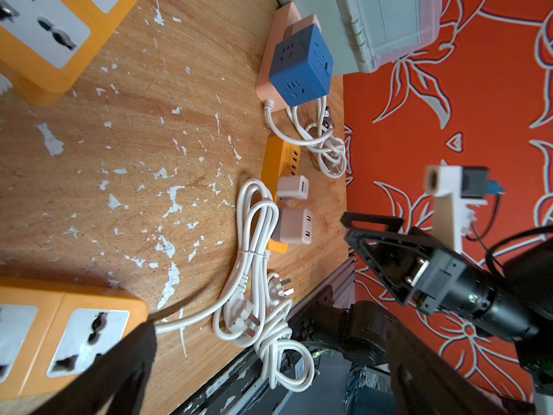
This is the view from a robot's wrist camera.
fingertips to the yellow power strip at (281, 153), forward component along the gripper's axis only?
10.3 inches.
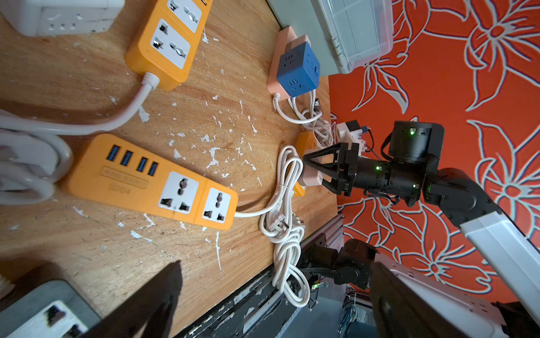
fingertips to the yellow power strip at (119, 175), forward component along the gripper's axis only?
3.1 inches.
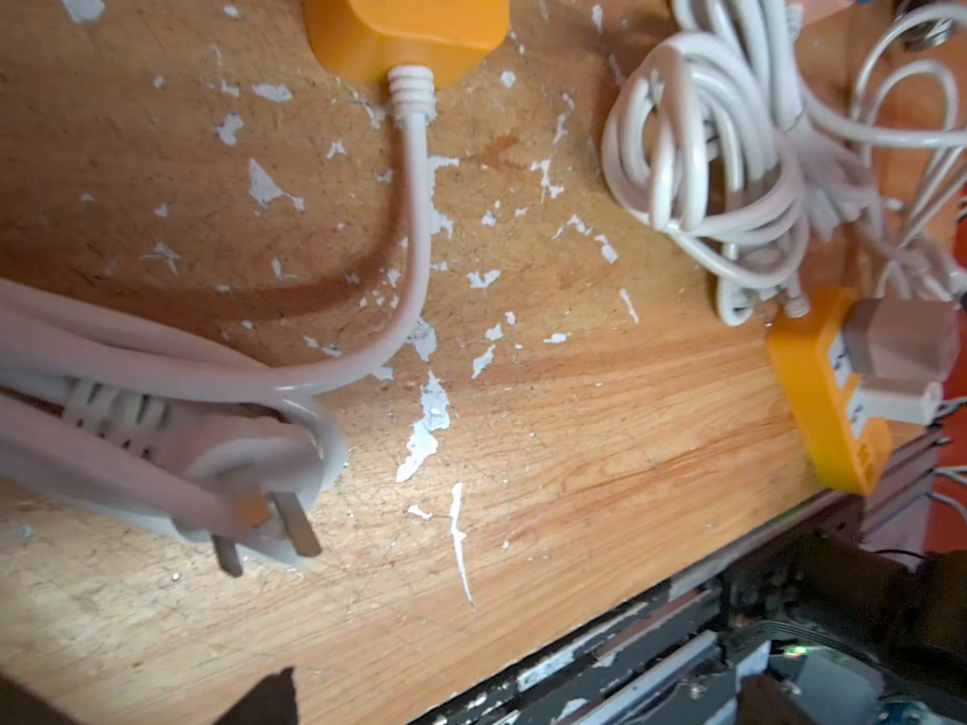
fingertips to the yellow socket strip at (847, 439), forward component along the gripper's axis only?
8.3 inches.
